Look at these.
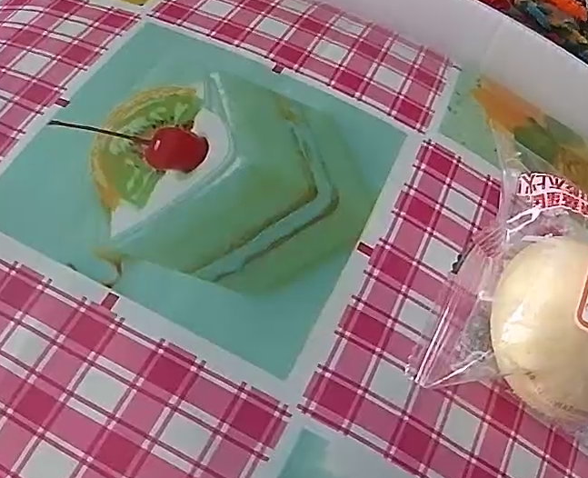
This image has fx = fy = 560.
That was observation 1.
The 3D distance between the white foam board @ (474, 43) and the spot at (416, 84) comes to 7.0 cm.
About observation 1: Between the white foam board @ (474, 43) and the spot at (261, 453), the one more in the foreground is the spot at (261, 453).
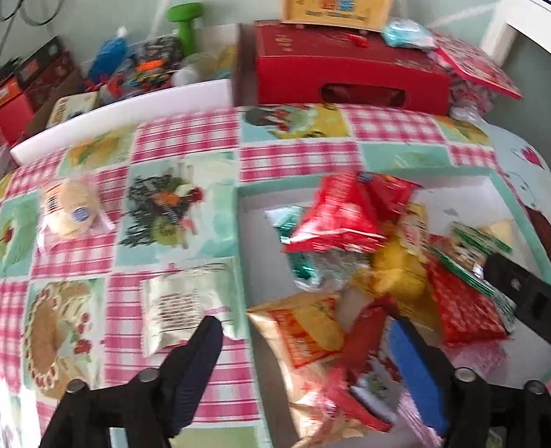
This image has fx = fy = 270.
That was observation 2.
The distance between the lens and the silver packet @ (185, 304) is 18.3 cm.
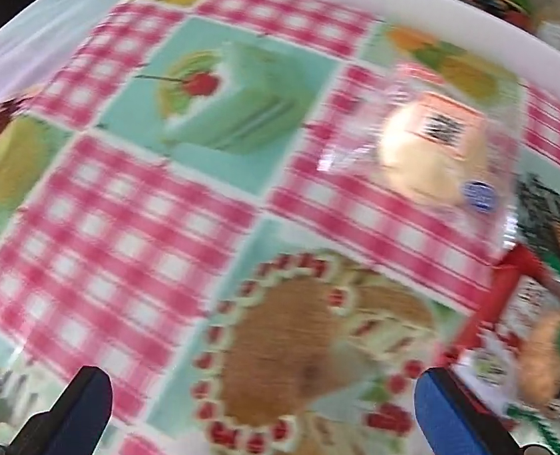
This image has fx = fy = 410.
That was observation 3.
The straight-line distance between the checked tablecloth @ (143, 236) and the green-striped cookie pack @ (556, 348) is 20.0 cm.
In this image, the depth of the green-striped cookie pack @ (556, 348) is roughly 13.5 cm.
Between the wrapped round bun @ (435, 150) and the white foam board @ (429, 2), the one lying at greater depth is the white foam board.
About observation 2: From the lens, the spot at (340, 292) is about 19.0 cm away.
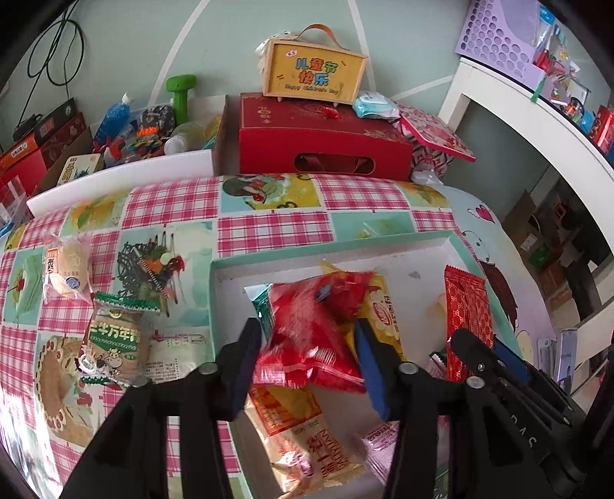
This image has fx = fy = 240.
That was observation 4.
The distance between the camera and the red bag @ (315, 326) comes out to 10.2 cm.
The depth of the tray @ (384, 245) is 24.7 cm.
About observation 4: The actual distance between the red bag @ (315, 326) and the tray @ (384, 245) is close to 17.3 cm.
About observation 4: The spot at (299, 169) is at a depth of 37.9 cm.
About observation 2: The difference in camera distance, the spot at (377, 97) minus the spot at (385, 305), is 22.9 cm.
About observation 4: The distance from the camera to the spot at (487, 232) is 32.3 cm.
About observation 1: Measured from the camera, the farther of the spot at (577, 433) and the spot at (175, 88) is the spot at (175, 88).
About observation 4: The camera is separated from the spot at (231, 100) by 45.6 cm.
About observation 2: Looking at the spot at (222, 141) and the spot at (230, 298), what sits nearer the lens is the spot at (230, 298).
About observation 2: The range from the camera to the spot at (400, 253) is 16.4 cm.
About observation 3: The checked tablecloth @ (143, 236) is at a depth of 20.1 cm.
